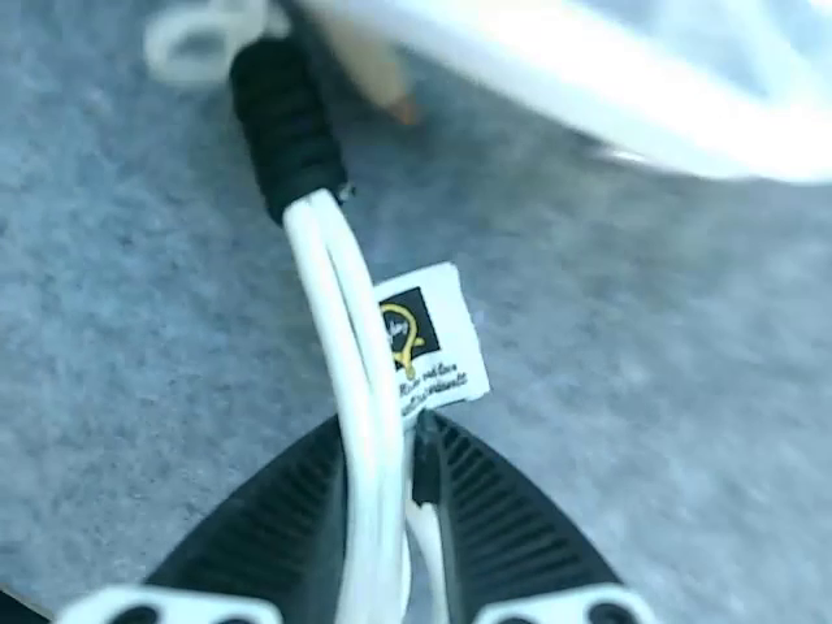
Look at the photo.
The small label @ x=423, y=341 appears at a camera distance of 129 millimetres.
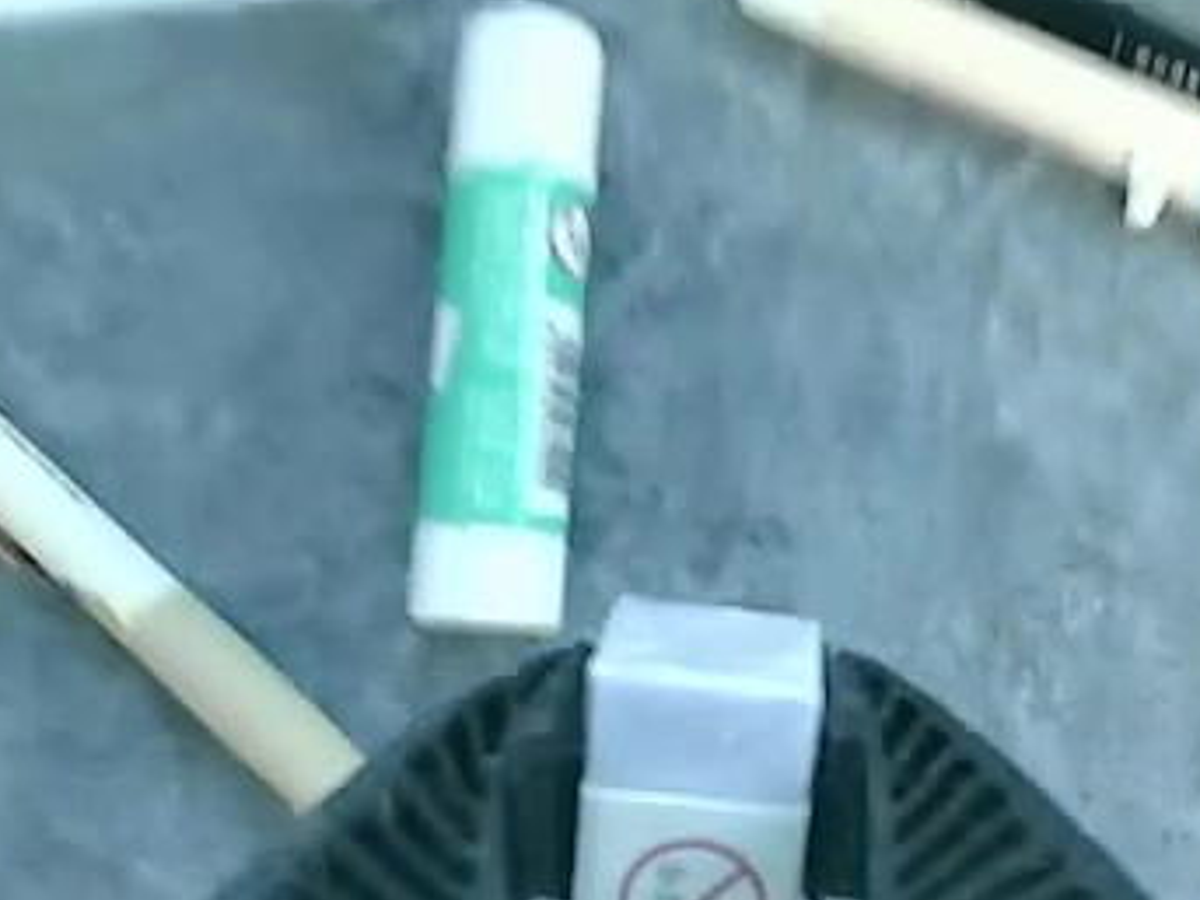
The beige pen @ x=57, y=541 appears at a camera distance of 210 millimetres.
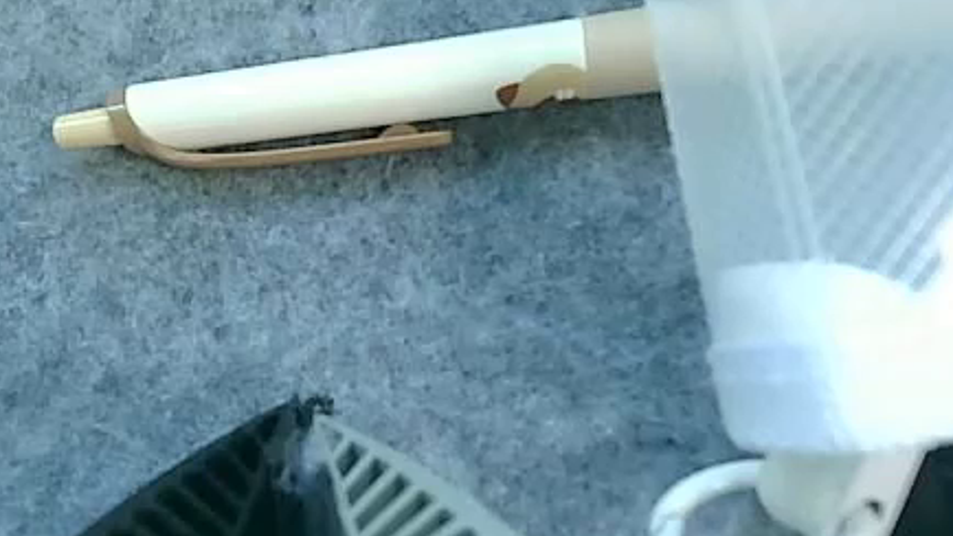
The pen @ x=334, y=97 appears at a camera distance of 133 millimetres.
